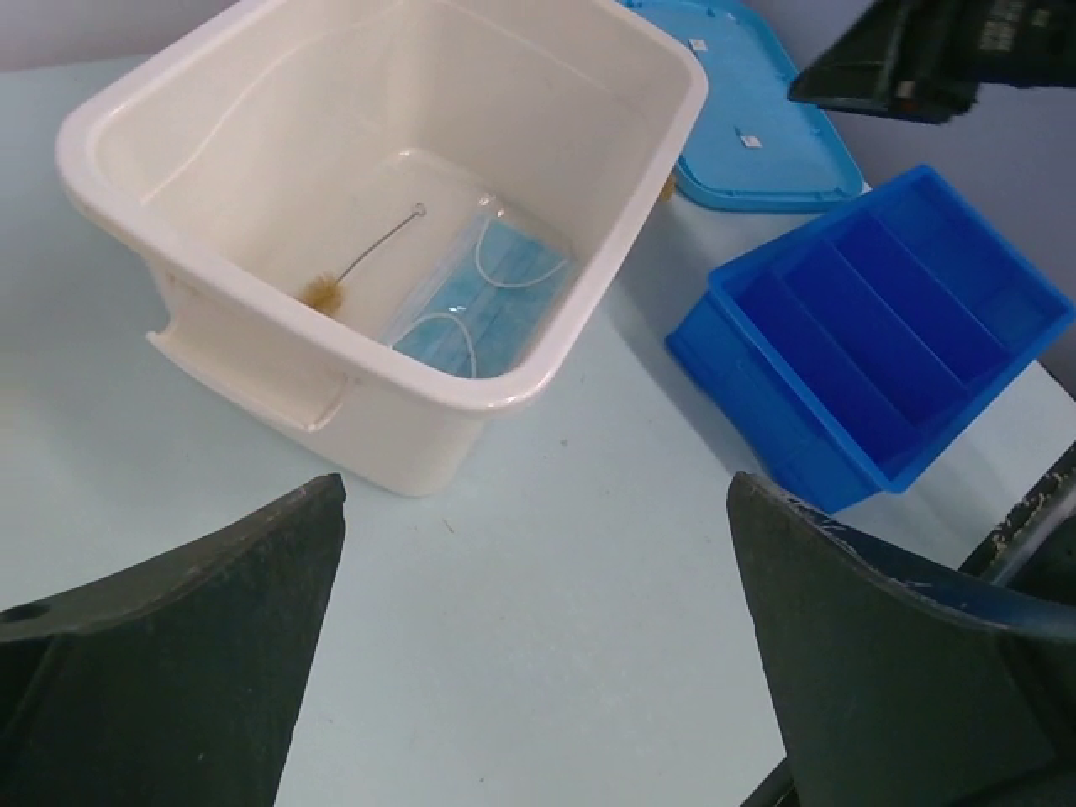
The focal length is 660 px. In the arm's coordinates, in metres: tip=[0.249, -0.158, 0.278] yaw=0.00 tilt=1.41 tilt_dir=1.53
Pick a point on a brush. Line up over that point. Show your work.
Brush: pixel (323, 293)
Spot straight below the gripper: (417, 668)
Gap right in the image: about -0.089 m
Gap up in the image: about 0.239 m
Image right, in the arm's axes = (cos(yaw), sin(yaw)) = (cos(0.00), sin(0.00)) = (1.000, 0.000)
Image up, in the arm's axes = (-sin(yaw), cos(yaw)) = (0.000, 1.000)
Move = gap right * image right + gap up * image up = -0.089 * (1.000, 0.000) + 0.239 * (0.000, 1.000) = (-0.089, 0.239) m
Goal = tip + move = (0.249, -0.158) + (-0.089, 0.239) = (0.160, 0.081) m
Length of the move = sqrt((-0.089)^2 + 0.239^2) = 0.255 m
Lined up before the move (within 0.02 m)? 0.255 >= 0.02, so no
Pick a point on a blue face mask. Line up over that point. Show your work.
Blue face mask: pixel (501, 278)
Spot straight below the gripper: (417, 668)
Gap right in the image: about 0.038 m
Gap up in the image: about 0.292 m
Image right, in the arm's axes = (cos(yaw), sin(yaw)) = (cos(0.00), sin(0.00)) = (1.000, 0.000)
Image up, in the arm's axes = (-sin(yaw), cos(yaw)) = (0.000, 1.000)
Move = gap right * image right + gap up * image up = 0.038 * (1.000, 0.000) + 0.292 * (0.000, 1.000) = (0.038, 0.292) m
Goal = tip + move = (0.249, -0.158) + (0.038, 0.292) = (0.287, 0.134) m
Length of the move = sqrt(0.038^2 + 0.292^2) = 0.294 m
Lined up before the move (within 0.02 m)? 0.294 >= 0.02, so no
